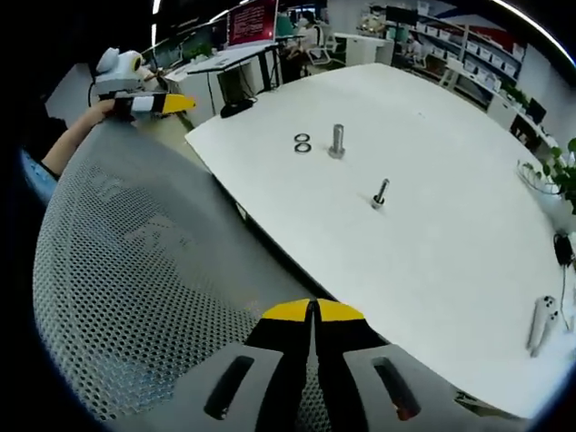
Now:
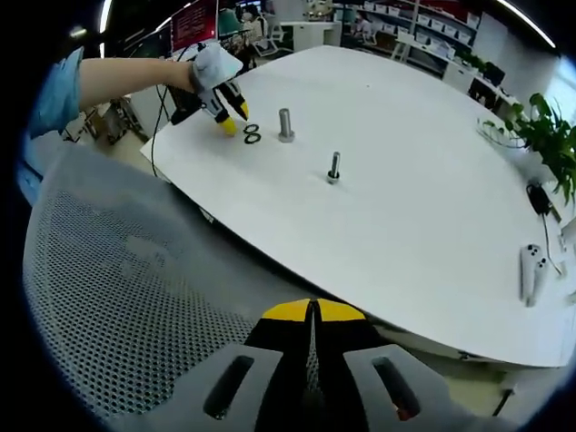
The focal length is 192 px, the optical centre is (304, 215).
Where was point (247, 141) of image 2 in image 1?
[297, 149]
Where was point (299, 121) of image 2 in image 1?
[350, 137]
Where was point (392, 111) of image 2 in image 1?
[440, 142]
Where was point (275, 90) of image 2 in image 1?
[328, 102]
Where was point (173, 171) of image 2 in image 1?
[216, 164]
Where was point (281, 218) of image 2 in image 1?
[320, 233]
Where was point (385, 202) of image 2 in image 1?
[422, 235]
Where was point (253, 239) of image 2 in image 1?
[289, 248]
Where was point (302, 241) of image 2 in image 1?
[337, 260]
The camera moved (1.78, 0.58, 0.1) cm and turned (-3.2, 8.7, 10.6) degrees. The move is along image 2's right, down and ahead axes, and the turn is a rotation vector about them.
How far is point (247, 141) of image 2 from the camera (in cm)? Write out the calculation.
In image 1: (297, 149)
Lens distortion: too large to triangulate
Depth ≈ 37.2 cm
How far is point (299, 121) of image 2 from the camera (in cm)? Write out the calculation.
In image 1: (350, 137)
Lens distortion: too large to triangulate
Depth ≈ 39.9 cm
